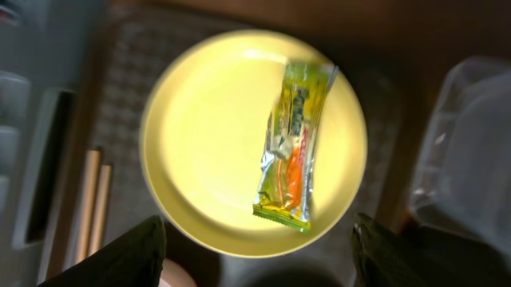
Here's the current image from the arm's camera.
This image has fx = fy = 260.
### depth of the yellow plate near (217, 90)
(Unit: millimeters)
224 millimetres.

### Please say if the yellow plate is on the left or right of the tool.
Left.

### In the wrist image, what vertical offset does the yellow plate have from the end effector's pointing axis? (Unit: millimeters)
Up 19 millimetres.

